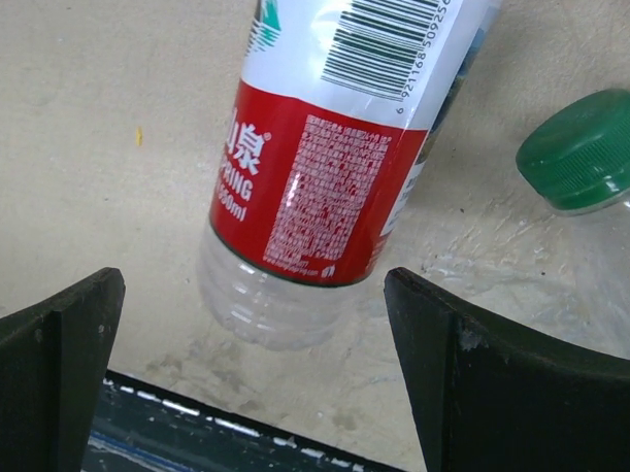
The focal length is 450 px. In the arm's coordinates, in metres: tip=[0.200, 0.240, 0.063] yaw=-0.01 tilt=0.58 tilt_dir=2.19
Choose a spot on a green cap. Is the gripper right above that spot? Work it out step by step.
Green cap: at (600, 146)
Spot straight below the gripper: (253, 277)
Offset right in the image ≈ 0.089 m
Offset up in the image ≈ 0.050 m
Image right, in the arm's axes = (cos(yaw), sin(yaw)) = (cos(-0.01), sin(-0.01)) = (1.000, -0.010)
Image up, in the arm's axes = (-sin(yaw), cos(yaw)) = (0.010, 1.000)
Move = offset right * image right + offset up * image up = 0.089 * (1.000, -0.010) + 0.050 * (0.010, 1.000) = (0.089, 0.049) m
Target = tip + move = (0.200, 0.240) + (0.089, 0.049) = (0.289, 0.289) m
Length of the move = sqrt(0.089^2 + 0.049^2) = 0.102 m
Lined up (within 0.02 m)? 0.102 >= 0.02, so no
